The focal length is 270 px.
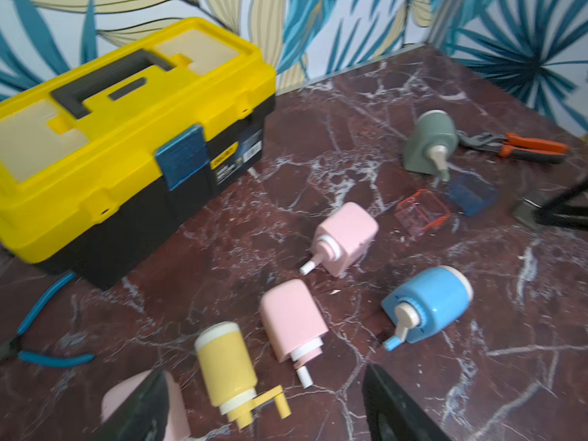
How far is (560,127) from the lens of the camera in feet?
2.108

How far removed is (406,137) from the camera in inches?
22.67

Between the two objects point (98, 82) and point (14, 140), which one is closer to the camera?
point (14, 140)

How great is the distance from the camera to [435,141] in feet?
1.515

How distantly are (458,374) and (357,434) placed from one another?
0.145 meters

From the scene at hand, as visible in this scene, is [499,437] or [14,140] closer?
[14,140]

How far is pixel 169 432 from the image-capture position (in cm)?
22.0

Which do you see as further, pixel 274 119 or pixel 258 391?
pixel 274 119

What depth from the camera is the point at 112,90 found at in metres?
0.284

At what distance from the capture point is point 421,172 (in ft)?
1.703

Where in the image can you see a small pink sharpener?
(174, 409)

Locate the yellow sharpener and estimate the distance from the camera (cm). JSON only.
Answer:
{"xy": [225, 368], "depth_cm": 24.4}

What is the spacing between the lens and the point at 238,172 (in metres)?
0.450

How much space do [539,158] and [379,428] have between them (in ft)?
2.182

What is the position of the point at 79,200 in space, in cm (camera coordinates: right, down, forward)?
(-20.2, -1.8, 23.1)

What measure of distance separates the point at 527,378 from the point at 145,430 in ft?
1.486

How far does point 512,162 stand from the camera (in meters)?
0.568

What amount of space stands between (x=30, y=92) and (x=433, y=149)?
547 millimetres

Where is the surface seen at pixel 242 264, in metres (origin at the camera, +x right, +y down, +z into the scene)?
(-0.077, 0.061, 0.388)

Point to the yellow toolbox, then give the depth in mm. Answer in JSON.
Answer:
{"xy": [108, 124], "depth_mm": 256}
